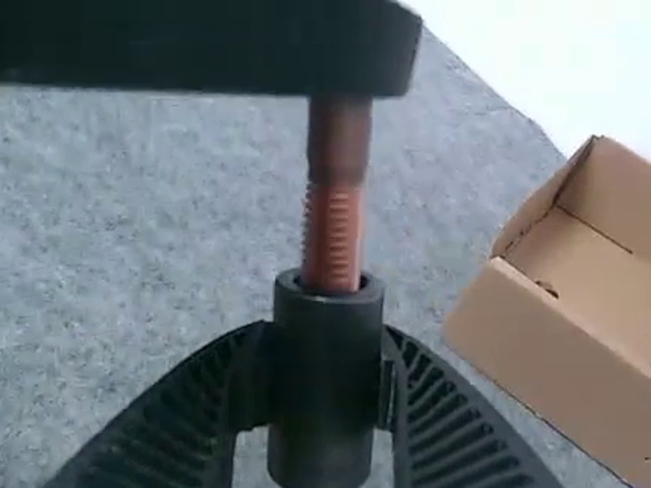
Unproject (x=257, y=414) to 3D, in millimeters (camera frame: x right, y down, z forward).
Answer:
(-12, 30, 123)

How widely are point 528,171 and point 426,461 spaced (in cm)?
45.6

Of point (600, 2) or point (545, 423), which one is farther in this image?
point (600, 2)

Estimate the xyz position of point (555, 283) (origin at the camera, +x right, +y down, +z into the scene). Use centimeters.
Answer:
(14.8, 2.5, 43.6)

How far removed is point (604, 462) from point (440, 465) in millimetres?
299

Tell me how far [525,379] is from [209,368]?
0.907 ft

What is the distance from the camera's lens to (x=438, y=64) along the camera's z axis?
0.591 metres

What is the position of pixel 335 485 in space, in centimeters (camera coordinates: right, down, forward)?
(0.2, 4.4, 12.8)

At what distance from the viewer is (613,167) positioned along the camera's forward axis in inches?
18.16

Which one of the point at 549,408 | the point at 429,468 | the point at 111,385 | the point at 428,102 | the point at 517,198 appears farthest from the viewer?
the point at 428,102

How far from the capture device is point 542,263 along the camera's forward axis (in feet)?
1.460

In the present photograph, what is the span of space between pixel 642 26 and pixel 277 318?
0.461 m

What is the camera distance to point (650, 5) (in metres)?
0.472

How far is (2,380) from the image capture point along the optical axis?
0.295 m

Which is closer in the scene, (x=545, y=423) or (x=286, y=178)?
(x=545, y=423)

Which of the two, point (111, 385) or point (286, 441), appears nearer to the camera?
point (286, 441)

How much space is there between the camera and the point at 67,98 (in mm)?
424

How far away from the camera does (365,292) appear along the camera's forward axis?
0.400 feet

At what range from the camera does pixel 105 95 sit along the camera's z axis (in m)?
0.437

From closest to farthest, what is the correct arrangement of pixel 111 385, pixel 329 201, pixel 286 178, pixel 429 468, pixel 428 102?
pixel 429 468 < pixel 329 201 < pixel 111 385 < pixel 286 178 < pixel 428 102

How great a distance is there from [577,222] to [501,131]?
104 millimetres

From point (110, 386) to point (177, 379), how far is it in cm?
21.5

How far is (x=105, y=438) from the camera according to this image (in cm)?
9.5
